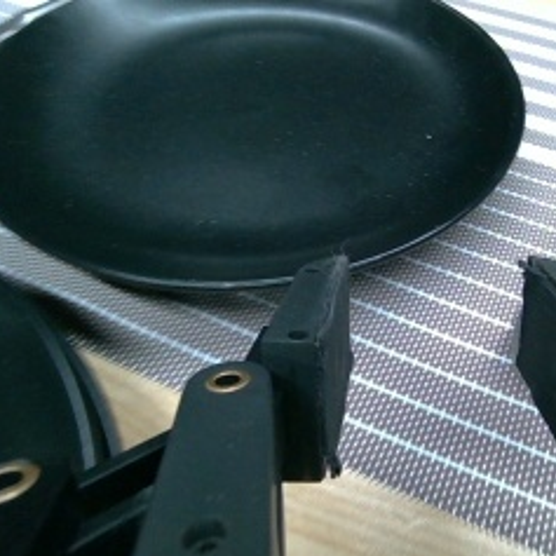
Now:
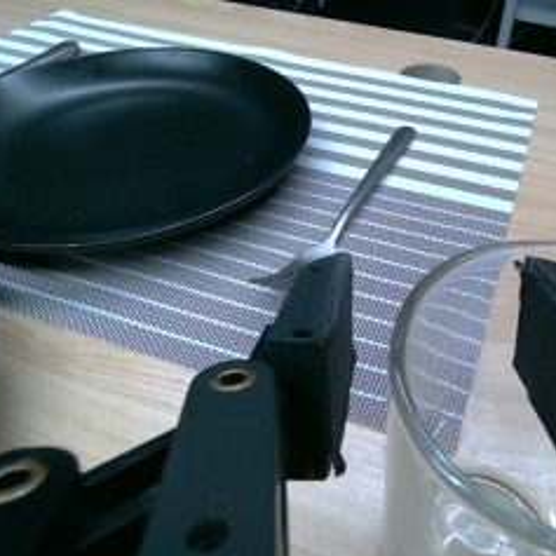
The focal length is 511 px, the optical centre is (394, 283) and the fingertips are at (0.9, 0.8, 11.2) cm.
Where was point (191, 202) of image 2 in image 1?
[362, 202]
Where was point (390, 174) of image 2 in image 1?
out of view
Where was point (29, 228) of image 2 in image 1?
[143, 236]
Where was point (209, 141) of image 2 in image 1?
[369, 103]
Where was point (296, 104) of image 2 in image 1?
[486, 51]
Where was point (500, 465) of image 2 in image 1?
out of view
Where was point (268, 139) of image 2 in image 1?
[450, 106]
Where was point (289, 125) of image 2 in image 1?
[482, 88]
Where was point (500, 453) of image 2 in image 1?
out of view
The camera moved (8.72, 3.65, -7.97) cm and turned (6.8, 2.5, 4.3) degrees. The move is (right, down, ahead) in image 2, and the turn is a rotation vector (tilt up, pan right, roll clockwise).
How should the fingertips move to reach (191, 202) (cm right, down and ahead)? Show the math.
Same point in image 1: (362, 202)
Lens distortion: small
Corrected for the turn = (362, 202) rotated by (-6.8, -2.5, -4.3) degrees = (336, 266)
Shift in x = 336 - 191 = 145 px
Pixels from centre = 336 - 394 = -58 px
Depth = (focal length * move right - pixels from centre * move ahead) / shift = (511 * 8.72 - (-58) * (-7.97)) / 145 = (4455.92 - 462.26) / 145 = 3993.66 / 145 = 27.5 cm
Right of the camera = (x - centre x) * depth / focal length = (191 - 394) * 27.5 / 511 = -10.9 cm
Down from the camera = (y - centre y) * depth / focal length = (202 - 283) * 27.5 / 511 = -4.4 cm
Offset = (right, down, depth) - fingertips = (-10.9, -4.4, 27.5) - (0.9, 0.8, 11.2) = (-11.8, -5.2, 16.3) cm
Between the fingers? no
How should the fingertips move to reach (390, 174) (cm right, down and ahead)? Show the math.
Same point in image 1: out of view, so can't triangulate
Estimated depth ~ 31.2 cm
Right of the camera = (x - centre x) * depth / focal length = (390 - 394) * 31.2 / 511 = -0.2 cm
Down from the camera = (y - centre y) * depth / focal length = (174 - 283) * 31.2 / 511 = -6.7 cm
Offset = (right, down, depth) - fingertips = (-0.2, -6.7, 31.2) - (0.9, 0.8, 11.2) = (-1.1, -7.5, 20.0) cm
Between the fingers? no
